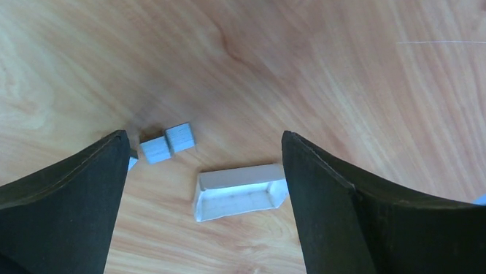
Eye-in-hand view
In 3D, how far are the fingertips from the small white tray near <234, 191> (cm)?
6.1cm
